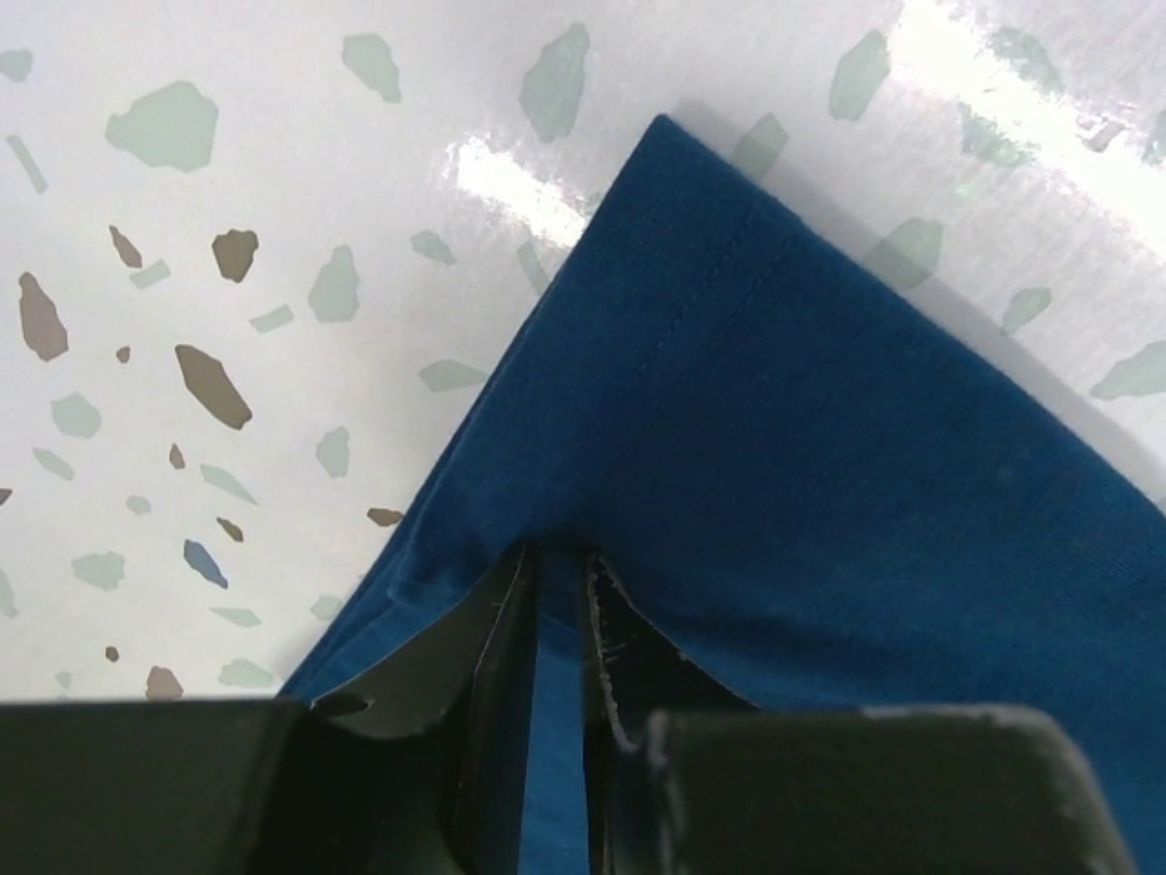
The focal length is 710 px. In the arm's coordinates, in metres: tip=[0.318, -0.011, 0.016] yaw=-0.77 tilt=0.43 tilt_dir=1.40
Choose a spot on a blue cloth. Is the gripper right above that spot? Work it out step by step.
Blue cloth: at (831, 502)
Where the gripper would land: (557, 556)
Offset right in the image ≈ 0.053 m
Offset up in the image ≈ 0.022 m
Image right, in the arm's axes = (cos(yaw), sin(yaw)) = (cos(-0.77), sin(-0.77)) = (0.718, -0.696)
Image up, in the arm's axes = (-sin(yaw), cos(yaw)) = (0.696, 0.718)
Move = offset right · image right + offset up · image up = 0.053 · (0.718, -0.696) + 0.022 · (0.696, 0.718) = (0.053, -0.021) m
Target = tip + move = (0.318, -0.011) + (0.053, -0.021) = (0.371, -0.032) m
Length of the move = √(0.053² + (-0.021)²) = 0.057 m
Lined up (within 0.02 m)? 0.057 ≥ 0.02, so no
